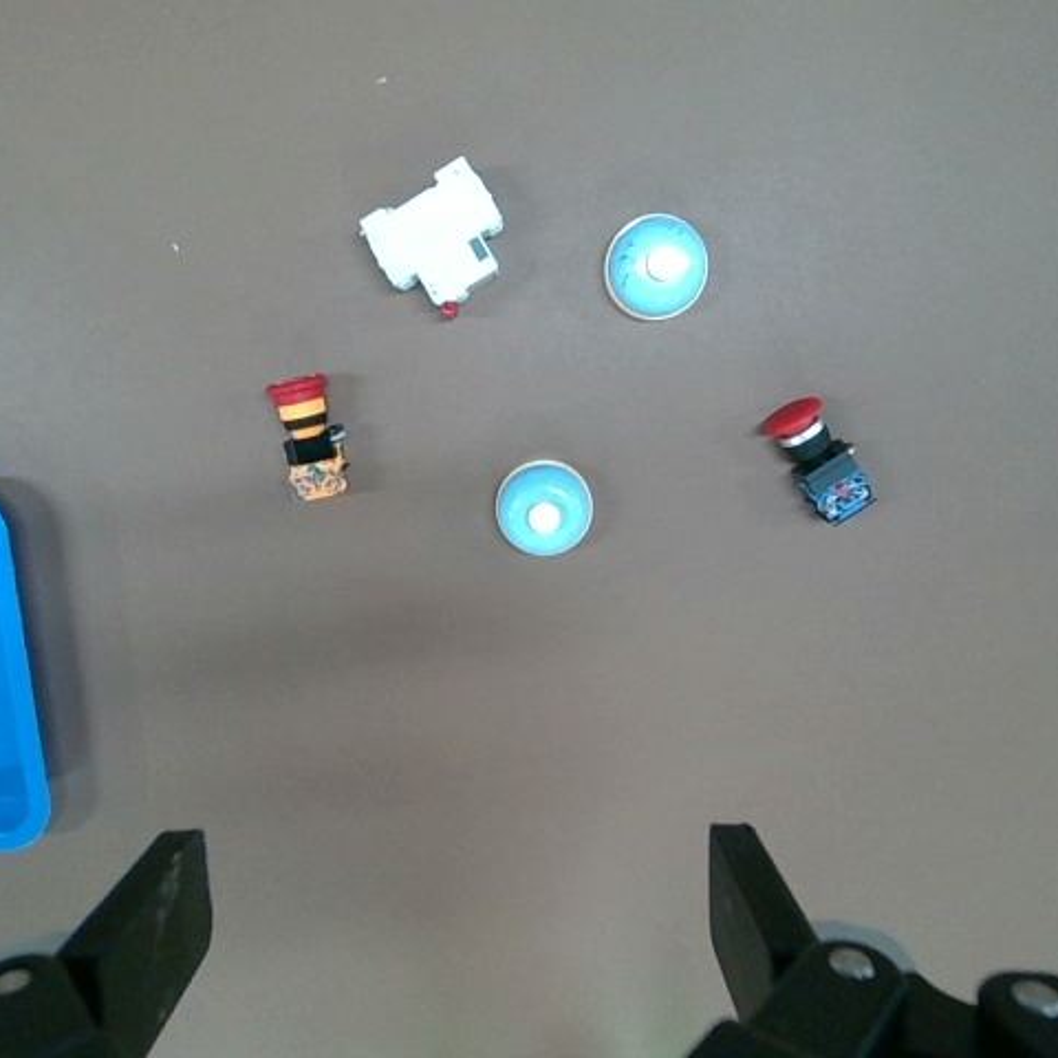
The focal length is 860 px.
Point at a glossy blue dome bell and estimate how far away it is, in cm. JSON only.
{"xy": [657, 263], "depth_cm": 50.2}
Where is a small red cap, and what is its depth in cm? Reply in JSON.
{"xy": [796, 417], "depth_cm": 53.3}
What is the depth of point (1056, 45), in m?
0.508
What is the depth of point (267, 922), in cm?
64.0
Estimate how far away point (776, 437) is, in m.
0.543
